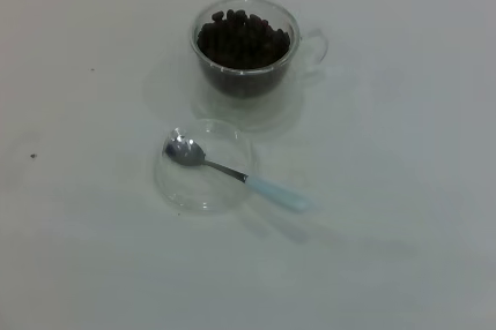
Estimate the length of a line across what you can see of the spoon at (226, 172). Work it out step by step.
Real size ≈ 12.9 cm
Endpoints: (166, 142), (304, 211)
Apparent size = sqrt((304 - 166)^2 + (211 - 142)^2) = 154 px
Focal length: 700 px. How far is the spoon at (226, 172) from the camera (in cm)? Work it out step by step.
Depth = focal length * real size / apparent size = 700 * 12.9 / 154 = 58.6 cm
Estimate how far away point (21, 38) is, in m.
0.651
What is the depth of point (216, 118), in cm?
60.7
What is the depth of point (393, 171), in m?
0.583
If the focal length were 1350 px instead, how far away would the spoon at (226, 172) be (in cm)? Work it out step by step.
Depth = focal length * real size / apparent size = 1350 * 12.9 / 154 = 113.1 cm
